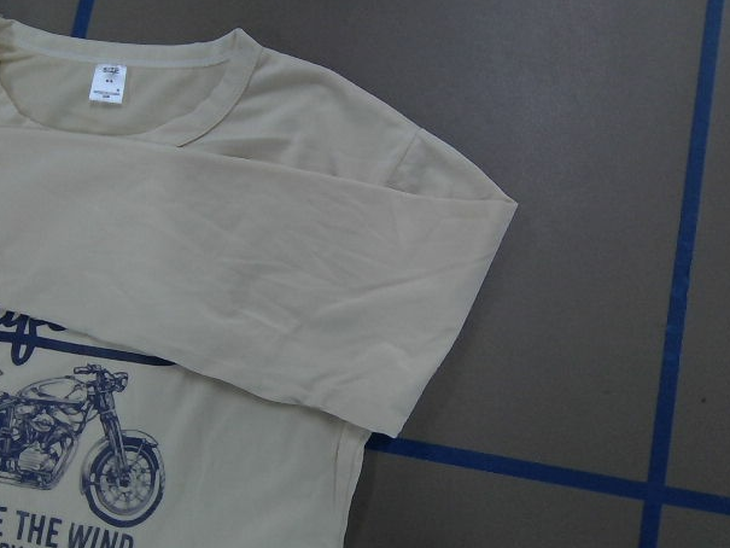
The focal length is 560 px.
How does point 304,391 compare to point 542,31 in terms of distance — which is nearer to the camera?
point 304,391

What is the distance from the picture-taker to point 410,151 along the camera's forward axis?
0.343 meters

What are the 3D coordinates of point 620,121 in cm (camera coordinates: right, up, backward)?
(15.7, 9.4, -34.5)

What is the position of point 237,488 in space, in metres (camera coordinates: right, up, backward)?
(-0.074, -0.124, -0.323)

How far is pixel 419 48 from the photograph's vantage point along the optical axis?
35.5 centimetres

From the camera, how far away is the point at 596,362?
327 mm

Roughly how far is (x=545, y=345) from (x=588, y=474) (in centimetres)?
7.6

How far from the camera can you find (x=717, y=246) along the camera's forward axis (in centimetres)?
33.4

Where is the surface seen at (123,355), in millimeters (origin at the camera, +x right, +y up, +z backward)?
(-146, -49, -335)

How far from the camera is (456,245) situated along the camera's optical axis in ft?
1.090

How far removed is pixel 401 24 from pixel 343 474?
0.279 meters

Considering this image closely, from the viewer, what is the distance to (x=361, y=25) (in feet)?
1.174

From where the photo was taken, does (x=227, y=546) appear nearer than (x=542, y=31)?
Yes

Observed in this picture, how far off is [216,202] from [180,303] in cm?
6.6

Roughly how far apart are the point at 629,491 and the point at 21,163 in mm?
419

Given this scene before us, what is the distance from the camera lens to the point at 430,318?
328 mm

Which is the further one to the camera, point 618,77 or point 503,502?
point 618,77

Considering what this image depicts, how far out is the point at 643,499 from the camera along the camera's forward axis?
0.317m

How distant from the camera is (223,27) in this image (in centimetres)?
36.1

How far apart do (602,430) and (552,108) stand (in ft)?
0.642

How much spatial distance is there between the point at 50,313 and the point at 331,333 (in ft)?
0.568
